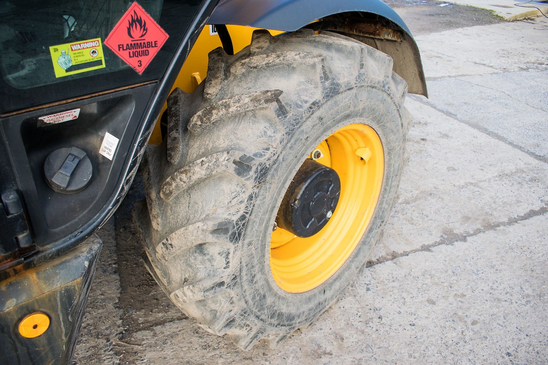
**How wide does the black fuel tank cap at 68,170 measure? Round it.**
About 11 centimetres

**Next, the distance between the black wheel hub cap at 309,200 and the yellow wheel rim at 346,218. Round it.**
About 36 centimetres

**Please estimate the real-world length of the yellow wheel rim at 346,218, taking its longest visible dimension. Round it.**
About 70 centimetres

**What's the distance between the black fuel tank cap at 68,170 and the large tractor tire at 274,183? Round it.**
About 55 centimetres

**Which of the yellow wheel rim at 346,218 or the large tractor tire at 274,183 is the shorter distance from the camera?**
The large tractor tire

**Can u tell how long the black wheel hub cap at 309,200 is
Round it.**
About 26 centimetres

